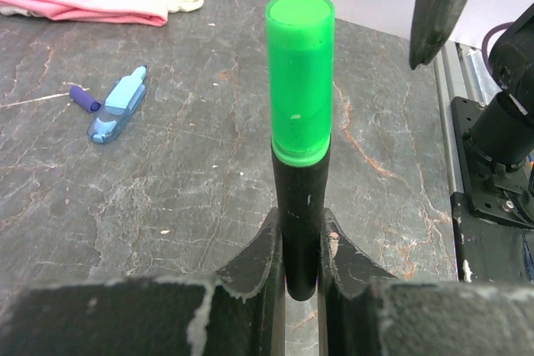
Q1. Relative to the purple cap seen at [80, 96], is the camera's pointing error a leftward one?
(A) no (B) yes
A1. (A) no

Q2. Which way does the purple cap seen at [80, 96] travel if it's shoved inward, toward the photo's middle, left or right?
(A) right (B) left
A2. (A) right

